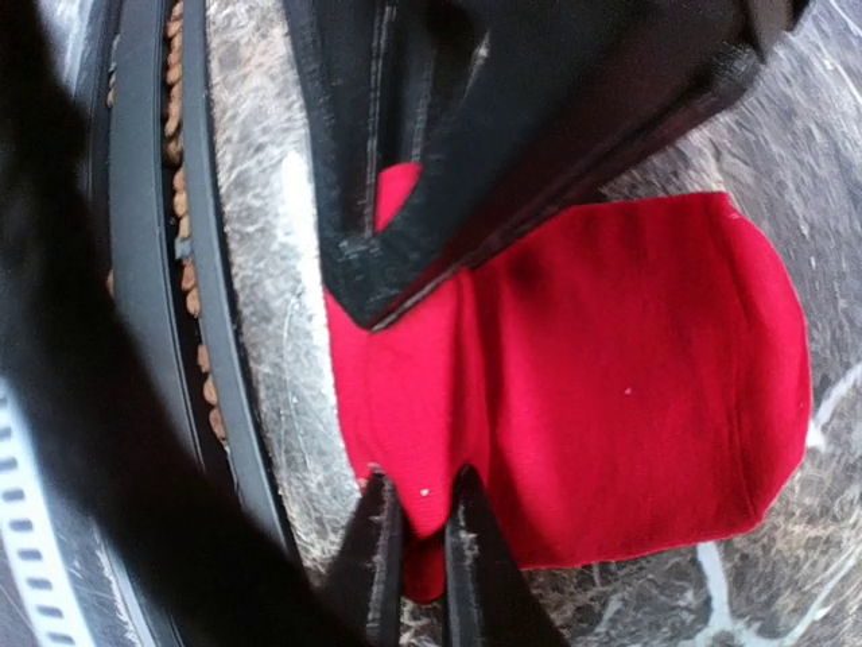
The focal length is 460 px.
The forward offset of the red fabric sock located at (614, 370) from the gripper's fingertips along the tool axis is 23 mm.
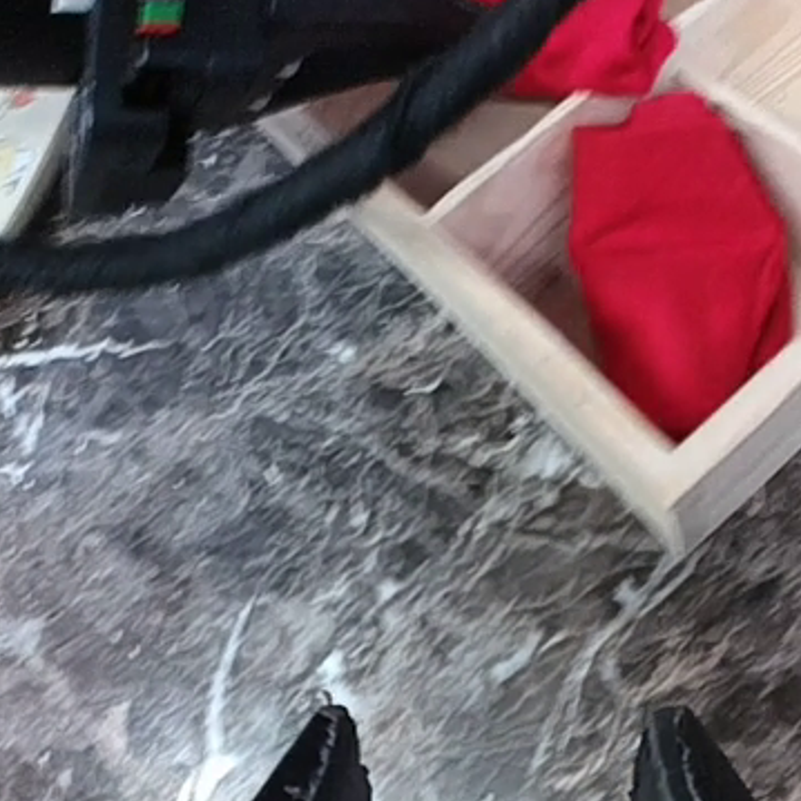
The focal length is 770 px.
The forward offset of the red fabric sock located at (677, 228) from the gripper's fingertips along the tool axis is 111 mm.
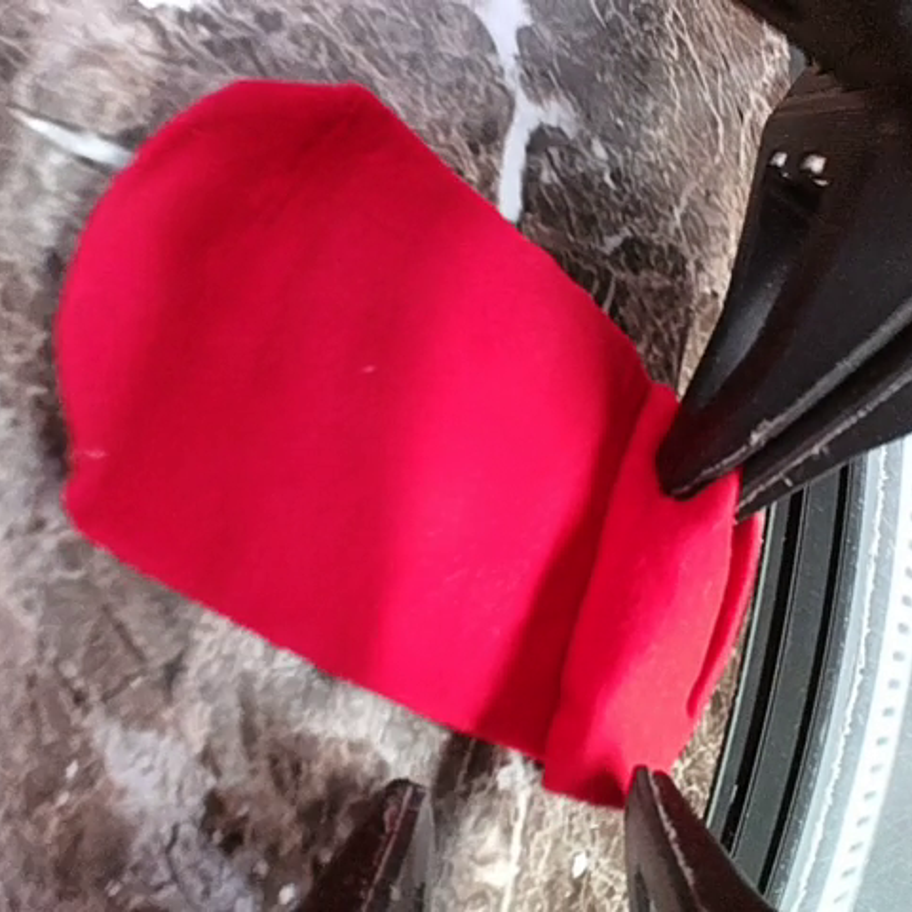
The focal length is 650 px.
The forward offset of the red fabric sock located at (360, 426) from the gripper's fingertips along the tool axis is 27 mm.
